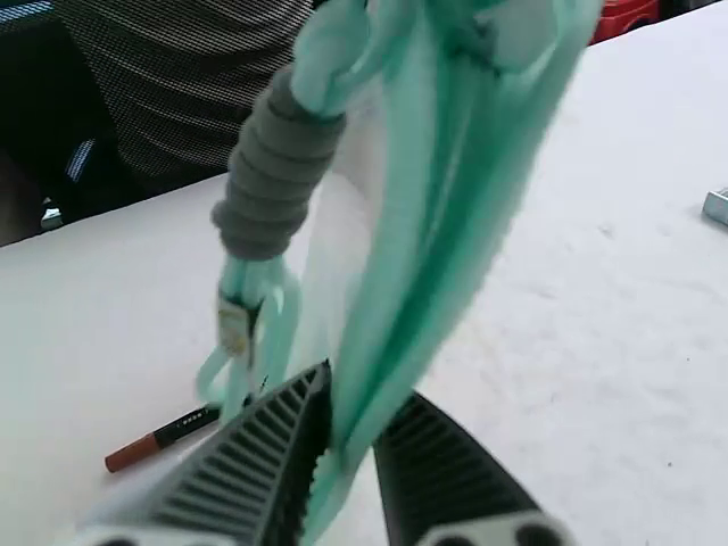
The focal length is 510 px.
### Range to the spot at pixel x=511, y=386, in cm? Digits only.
27

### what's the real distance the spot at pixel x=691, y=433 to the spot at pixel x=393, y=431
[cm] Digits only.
19

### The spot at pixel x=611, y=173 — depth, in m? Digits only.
0.40

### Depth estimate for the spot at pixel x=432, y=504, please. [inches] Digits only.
4

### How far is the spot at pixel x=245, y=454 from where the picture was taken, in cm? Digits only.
10

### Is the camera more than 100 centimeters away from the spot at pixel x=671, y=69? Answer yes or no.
no

